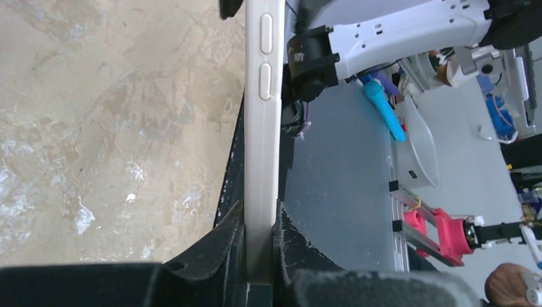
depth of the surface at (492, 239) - 849 millimetres.
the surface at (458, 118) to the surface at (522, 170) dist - 622 millimetres.
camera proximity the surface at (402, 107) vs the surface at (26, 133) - The surface at (26, 133).
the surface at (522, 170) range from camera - 2150 millimetres.
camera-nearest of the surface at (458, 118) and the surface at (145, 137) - The surface at (145, 137).
